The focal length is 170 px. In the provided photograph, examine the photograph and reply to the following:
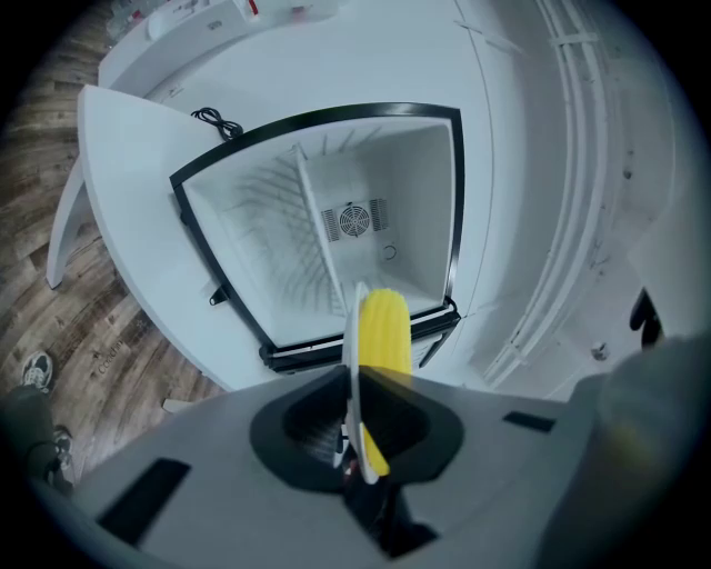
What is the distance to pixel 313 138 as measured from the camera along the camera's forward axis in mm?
188

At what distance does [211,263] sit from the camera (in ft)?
0.766

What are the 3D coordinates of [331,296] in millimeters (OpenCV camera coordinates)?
(-69, 33, 469)

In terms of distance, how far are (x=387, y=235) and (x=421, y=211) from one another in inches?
5.85

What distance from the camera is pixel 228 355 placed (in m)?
0.252

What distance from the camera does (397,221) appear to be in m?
0.461

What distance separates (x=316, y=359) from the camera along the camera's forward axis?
34.8 centimetres

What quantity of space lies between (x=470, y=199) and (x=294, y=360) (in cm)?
130.7

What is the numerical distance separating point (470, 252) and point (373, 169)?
45.83 inches

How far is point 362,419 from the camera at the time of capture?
0.324 ft

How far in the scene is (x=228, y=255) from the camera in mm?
252

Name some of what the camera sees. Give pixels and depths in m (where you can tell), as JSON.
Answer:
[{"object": "round fan vent", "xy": [356, 219], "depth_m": 0.439}, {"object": "corn", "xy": [388, 328]}]

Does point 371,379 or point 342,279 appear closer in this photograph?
point 371,379

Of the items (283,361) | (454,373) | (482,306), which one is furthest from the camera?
(454,373)

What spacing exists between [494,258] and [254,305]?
1731mm

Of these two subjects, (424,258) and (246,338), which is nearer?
(246,338)

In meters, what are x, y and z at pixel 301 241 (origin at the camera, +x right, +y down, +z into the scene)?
(-0.152, -0.120, 0.448)

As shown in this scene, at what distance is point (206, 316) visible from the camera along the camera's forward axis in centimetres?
22.4
